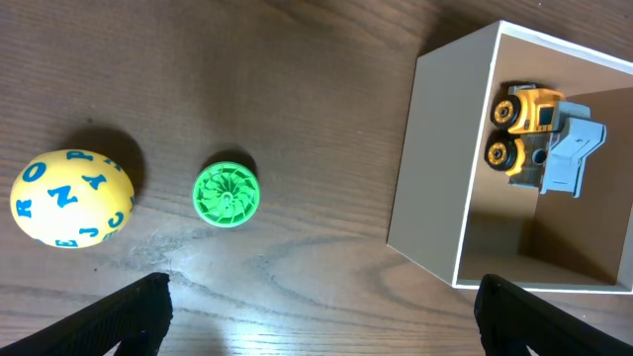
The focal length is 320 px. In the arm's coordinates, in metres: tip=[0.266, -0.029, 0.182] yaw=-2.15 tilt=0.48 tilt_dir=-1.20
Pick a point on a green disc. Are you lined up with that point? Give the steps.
Green disc: at (225, 194)
Where the gripper would land: (256, 205)
Error right in the picture ≈ -0.025 m
Error up in the picture ≈ 0.010 m
Picture right, in the arm's axes = (cos(yaw), sin(yaw)) = (cos(-2.15), sin(-2.15)) = (-0.547, -0.837)
Picture up, in the arm's axes = (-sin(yaw), cos(yaw)) = (0.837, -0.547)
Move = error right * picture right + error up * picture up = -0.025 * (-0.547, -0.837) + 0.010 * (0.837, -0.547) = (0.022, 0.015) m
Goal = tip + move = (0.266, -0.029) + (0.022, 0.015) = (0.288, -0.014) m
Distance to move = sqrt(0.022^2 + 0.015^2) = 0.027 m
Lined up (within 0.02 m)? 0.027 >= 0.02, so no
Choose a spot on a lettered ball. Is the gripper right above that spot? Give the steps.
Lettered ball: at (71, 191)
Where the gripper would land: (256, 205)
Error right in the picture ≈ -0.112 m
Error up in the picture ≈ 0.018 m
Picture right, in the arm's axes = (cos(yaw), sin(yaw)) = (cos(-2.15), sin(-2.15)) = (-0.547, -0.837)
Picture up, in the arm's axes = (-sin(yaw), cos(yaw)) = (0.837, -0.547)
Move = error right * picture right + error up * picture up = -0.112 * (-0.547, -0.837) + 0.018 * (0.837, -0.547) = (0.076, 0.084) m
Goal = tip + move = (0.266, -0.029) + (0.076, 0.084) = (0.342, 0.055) m
Distance to move = sqrt(0.076^2 + 0.084^2) = 0.113 m
Lined up (within 0.02 m)? 0.113 >= 0.02, so no
